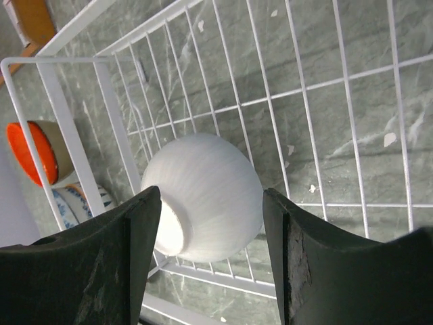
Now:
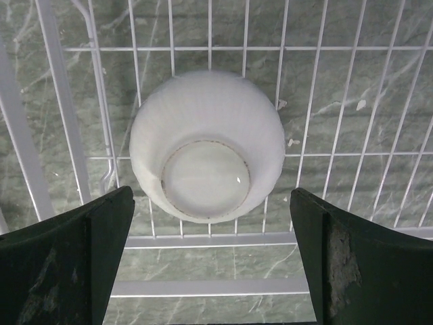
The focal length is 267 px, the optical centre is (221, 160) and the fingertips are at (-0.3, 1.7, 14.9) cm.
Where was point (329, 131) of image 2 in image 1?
[355, 175]
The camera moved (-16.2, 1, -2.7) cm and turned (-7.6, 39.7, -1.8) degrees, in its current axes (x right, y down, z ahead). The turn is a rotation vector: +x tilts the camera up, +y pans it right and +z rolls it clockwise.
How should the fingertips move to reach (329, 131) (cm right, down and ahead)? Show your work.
In image 1: (355, 175)
Lens distortion: small
With the camera's turn undone = (355, 175) rotated by (7.6, -39.7, 1.8) degrees = (159, 139)
Disparity in x = 159 − 329 = -170 px
Pixels from centre = 159 − 221 = -62 px
Depth = (focal length × move right − pixels from centre × move ahead) / disparity = (267 × (-16.2) − (-62) × (-2.7)) / (-170) = (-4325.4 − 167.4) / (-170) = -4492.8 / (-170) = 26.4 cm
Right of the camera = (x − centre x) × depth / focal length = (329 − 221) × 26.4 / 267 = 10.7 cm
Down from the camera = (y − centre y) × depth / focal length = (131 − 160) × 26.4 / 267 = -2.9 cm
From the fingertips = (right, down, depth) − fingertips = (10.7, -2.9, 26.4) − (-0.3, 1.7, 14.9) = (11.0, -4.6, 11.5) cm
Would closing now pinch that exact spot? no
